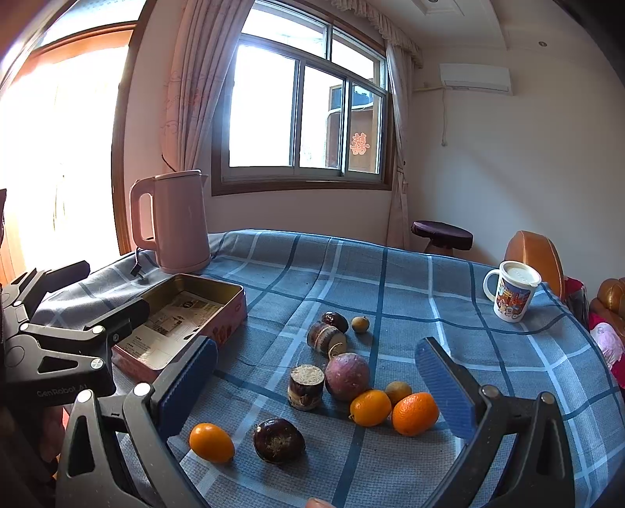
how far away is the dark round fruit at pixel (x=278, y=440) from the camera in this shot About 15.7 centimetres.
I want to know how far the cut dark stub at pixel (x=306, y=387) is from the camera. Estimated at 20.6 centimetres.
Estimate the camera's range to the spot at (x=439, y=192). 225.6 centimetres from the camera.
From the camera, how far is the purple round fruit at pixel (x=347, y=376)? 20.9 centimetres or so.
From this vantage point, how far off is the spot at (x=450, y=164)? Roughly 206.0 centimetres.
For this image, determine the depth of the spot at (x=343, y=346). About 29.2 centimetres from the camera.
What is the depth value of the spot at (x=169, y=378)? About 7.2 centimetres.
